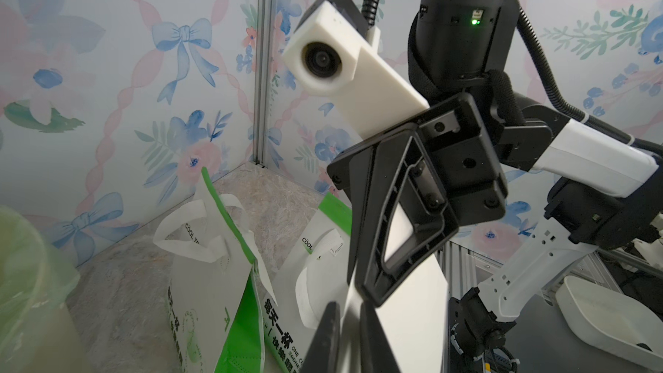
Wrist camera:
Along the line the hand is pointing, how far ahead of the fingertips does the green-and-white bag at pixel [213, 299] lie?
A. 15 centimeters
B. 7 centimeters
=> A. 15 centimeters
Find the left/right offset of the green-and-white bag at pixel [213, 299] relative to the tips of the gripper.
A. right: 18 centimeters
B. left: 18 centimeters
=> B. left: 18 centimeters
